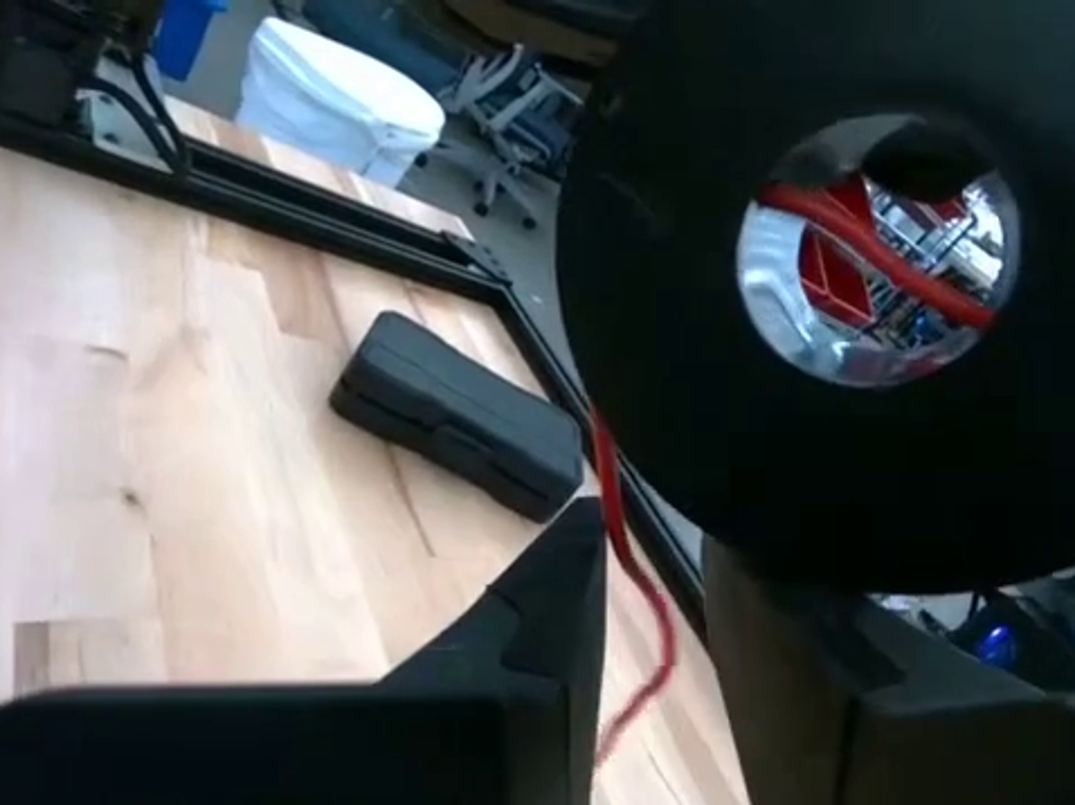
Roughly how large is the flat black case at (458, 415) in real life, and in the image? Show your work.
Physical size: about 15.4 cm
Opposite edges: (354, 356), (580, 485)
Size in the image = sqrt((580 - 354)^2 + (485 - 356)^2) = 260 px
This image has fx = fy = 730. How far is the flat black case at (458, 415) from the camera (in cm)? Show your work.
Depth = focal length * physical size / size in the image = 730 * 15.4 / 260 = 43.2 cm
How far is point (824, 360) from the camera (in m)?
0.076
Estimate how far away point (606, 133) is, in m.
0.076
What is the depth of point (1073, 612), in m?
2.090
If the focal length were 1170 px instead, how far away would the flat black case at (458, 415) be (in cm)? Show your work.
Depth = focal length * physical size / size in the image = 1170 * 15.4 / 260 = 69.3 cm
